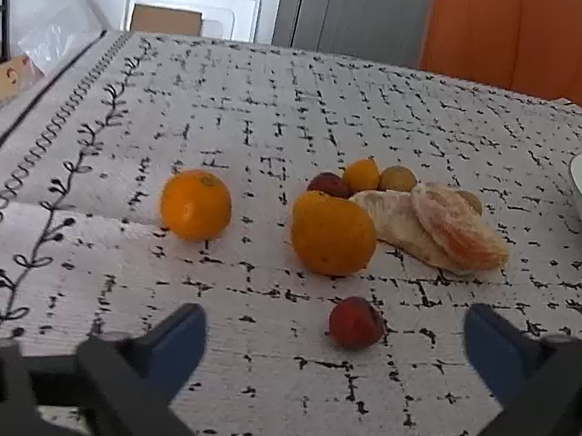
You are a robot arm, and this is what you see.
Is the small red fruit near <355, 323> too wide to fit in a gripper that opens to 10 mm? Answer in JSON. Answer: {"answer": true}
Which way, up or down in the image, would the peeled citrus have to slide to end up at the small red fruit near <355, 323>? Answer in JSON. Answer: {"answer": "down"}
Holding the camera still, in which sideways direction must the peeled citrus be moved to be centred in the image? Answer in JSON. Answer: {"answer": "left"}
